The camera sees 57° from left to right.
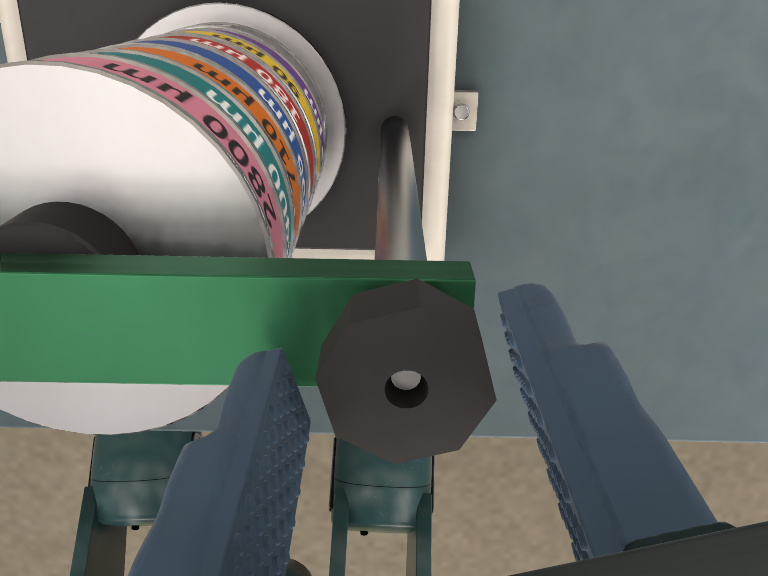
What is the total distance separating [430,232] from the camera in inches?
16.22

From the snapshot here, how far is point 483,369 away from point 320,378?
3.2 cm

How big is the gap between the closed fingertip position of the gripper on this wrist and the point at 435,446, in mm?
20

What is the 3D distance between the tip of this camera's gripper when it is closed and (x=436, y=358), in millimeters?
17

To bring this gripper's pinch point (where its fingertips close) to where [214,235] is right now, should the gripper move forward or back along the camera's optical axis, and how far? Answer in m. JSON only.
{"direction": "forward", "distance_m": 0.032}

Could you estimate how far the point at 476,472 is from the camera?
1493 mm

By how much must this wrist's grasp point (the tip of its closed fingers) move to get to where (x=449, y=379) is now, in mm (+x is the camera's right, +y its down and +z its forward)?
(9, 3, -13)

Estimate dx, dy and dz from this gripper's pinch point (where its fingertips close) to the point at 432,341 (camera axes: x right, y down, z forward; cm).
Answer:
(0.6, -0.5, -1.7)

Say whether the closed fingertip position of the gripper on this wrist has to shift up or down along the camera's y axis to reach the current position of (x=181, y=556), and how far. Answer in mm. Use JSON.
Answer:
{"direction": "down", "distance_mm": 21}

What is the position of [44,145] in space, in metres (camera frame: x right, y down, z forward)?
(-0.084, -0.035, 0.175)

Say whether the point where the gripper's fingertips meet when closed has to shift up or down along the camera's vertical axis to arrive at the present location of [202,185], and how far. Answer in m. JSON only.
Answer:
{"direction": "up", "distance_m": 0.041}

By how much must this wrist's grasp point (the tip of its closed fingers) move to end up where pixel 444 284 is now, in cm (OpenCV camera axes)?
(1.0, -1.6, 0.3)

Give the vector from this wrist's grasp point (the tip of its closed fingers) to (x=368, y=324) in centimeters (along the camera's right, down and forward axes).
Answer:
(-0.6, -0.8, -1.8)

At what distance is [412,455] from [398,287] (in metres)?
0.035

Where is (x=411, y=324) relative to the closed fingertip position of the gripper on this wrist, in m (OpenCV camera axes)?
(0.002, -0.008, -0.018)

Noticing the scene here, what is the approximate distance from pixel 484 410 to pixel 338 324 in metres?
0.034

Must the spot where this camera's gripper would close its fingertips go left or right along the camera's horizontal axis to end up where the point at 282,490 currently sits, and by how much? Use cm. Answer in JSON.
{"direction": "left", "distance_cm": 2.2}

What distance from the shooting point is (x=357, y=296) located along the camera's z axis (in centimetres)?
14.5

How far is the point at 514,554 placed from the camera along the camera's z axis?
158.2cm

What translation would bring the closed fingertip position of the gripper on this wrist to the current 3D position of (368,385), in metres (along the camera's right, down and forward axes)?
(-0.007, 0.004, -0.013)
